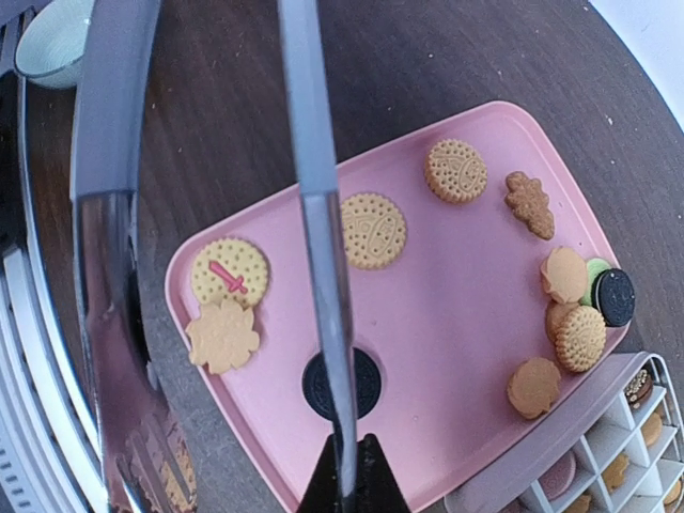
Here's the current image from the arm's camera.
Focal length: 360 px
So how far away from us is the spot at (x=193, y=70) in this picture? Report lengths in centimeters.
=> 25cm
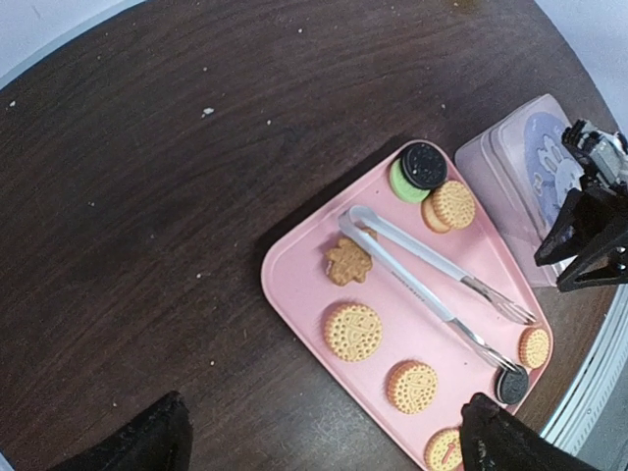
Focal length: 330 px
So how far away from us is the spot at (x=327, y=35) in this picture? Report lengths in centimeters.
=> 31cm
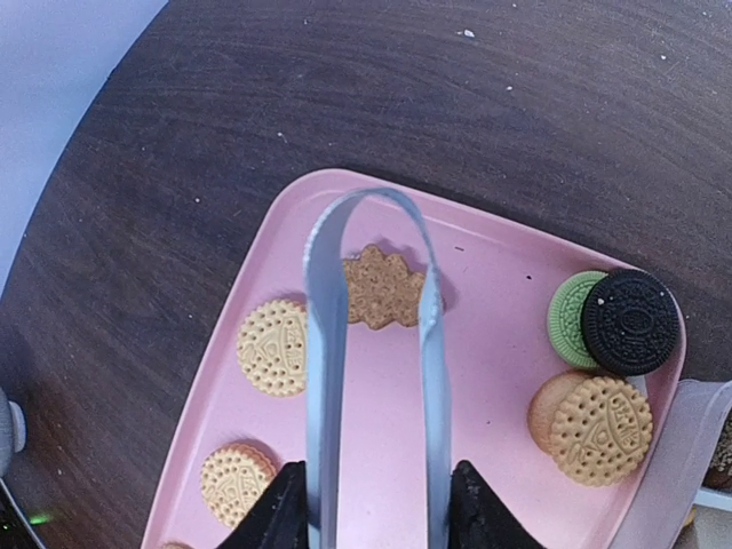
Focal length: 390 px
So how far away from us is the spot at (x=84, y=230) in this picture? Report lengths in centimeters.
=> 26cm
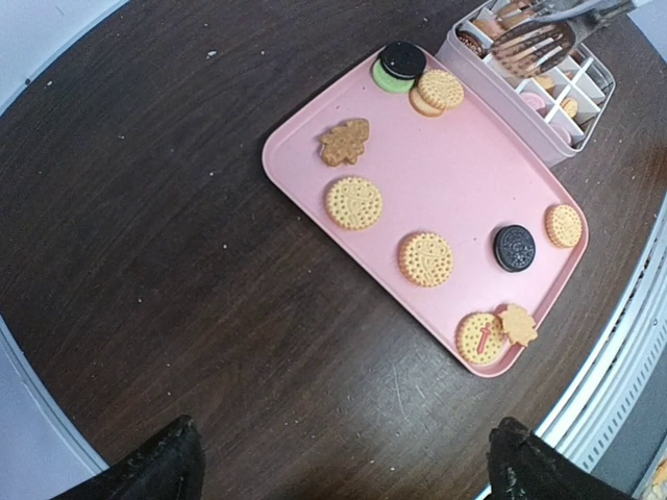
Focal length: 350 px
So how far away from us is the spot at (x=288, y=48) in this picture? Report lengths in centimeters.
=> 32cm
